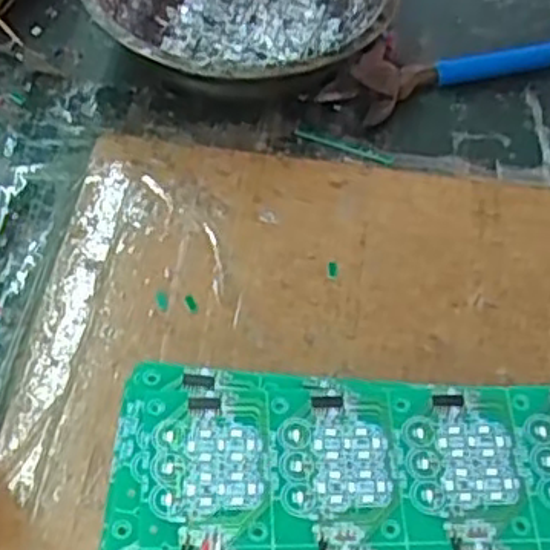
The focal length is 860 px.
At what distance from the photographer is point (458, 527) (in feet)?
0.796

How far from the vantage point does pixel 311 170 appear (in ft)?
1.118

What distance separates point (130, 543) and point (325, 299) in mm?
111

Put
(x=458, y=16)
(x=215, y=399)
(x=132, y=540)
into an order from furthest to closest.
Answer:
(x=458, y=16)
(x=215, y=399)
(x=132, y=540)

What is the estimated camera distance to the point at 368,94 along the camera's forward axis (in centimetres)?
36.5

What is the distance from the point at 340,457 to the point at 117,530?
0.069 metres

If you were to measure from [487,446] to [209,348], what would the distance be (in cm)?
9.6

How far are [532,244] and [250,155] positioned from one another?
11.4cm

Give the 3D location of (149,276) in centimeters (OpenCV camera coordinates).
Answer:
(-4.5, 0.1, 30.6)

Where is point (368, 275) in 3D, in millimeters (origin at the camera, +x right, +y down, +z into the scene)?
(34, 0, 312)

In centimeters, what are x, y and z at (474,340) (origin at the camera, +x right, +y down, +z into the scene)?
(6.9, 2.3, 29.7)

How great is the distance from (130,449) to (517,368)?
0.133 metres

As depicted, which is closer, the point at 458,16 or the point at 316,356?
the point at 316,356

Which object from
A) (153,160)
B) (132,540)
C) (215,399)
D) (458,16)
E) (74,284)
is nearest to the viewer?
(132,540)

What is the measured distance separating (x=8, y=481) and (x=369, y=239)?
153 millimetres

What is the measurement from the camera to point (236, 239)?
1.043ft

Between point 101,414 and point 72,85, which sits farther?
point 72,85

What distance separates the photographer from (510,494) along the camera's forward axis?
0.820ft

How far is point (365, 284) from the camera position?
30.9cm

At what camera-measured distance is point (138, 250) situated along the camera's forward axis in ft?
1.027

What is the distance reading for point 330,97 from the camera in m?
0.368

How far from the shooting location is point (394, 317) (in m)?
0.301

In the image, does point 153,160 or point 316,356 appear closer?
point 316,356
